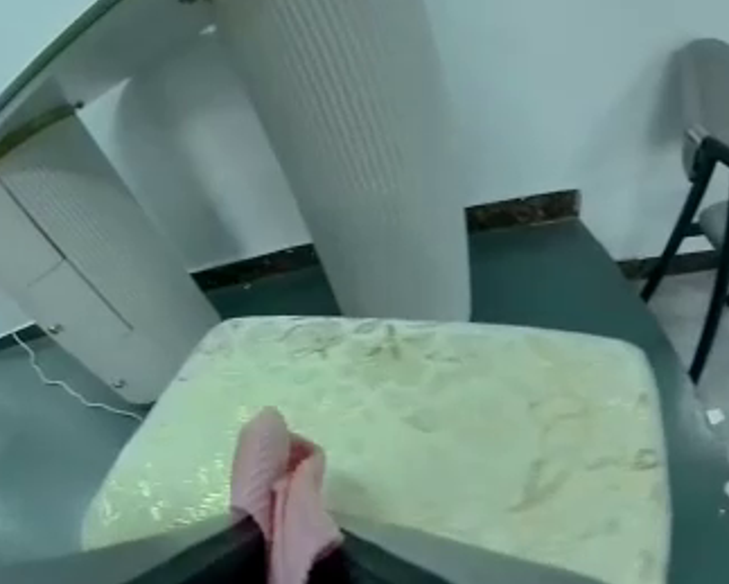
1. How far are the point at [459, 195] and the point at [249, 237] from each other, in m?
About 0.722 m.
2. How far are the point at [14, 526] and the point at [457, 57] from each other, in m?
About 1.800 m.
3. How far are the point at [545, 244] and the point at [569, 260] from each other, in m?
About 0.090 m.
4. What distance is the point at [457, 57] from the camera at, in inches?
29.9 in.
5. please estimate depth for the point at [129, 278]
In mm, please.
It's about 649 mm away.
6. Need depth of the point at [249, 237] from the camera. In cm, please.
Roughly 106.5 cm from the viewpoint.
